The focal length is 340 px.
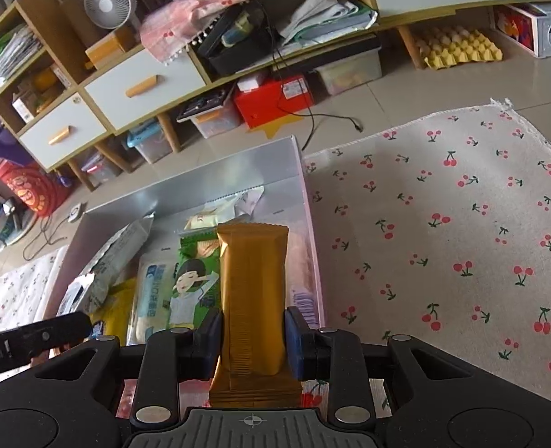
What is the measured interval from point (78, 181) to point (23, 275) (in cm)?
109.6

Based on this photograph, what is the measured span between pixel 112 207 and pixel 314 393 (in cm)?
27.6

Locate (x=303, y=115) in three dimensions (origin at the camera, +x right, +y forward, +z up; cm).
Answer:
(8.6, 98.1, 32.3)

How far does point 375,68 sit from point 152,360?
1072mm

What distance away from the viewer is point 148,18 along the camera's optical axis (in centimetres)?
85.6

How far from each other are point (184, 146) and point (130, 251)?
0.918 metres

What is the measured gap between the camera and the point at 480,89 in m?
0.780

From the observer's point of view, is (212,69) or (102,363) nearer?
(102,363)

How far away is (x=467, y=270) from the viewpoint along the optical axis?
0.196 meters

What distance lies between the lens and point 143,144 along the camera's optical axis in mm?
1114

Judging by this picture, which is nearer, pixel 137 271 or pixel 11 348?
pixel 11 348

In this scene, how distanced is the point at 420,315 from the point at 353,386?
0.146 metres

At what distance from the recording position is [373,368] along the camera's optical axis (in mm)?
84

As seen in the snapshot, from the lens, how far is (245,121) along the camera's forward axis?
1.094 meters

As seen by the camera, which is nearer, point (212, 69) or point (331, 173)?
point (331, 173)

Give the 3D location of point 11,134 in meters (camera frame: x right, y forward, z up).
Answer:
(-1.030, 1.003, 0.365)

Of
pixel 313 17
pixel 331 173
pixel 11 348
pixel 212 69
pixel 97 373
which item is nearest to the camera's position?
pixel 97 373

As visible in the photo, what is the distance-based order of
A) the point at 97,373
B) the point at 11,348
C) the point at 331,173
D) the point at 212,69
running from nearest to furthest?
the point at 97,373 → the point at 11,348 → the point at 331,173 → the point at 212,69

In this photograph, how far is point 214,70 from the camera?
3.033ft

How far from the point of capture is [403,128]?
30.4 centimetres

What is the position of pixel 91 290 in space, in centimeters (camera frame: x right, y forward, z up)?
(-15.0, 24.5, -5.4)

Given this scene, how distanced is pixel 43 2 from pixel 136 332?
1152 millimetres

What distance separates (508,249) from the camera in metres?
0.190
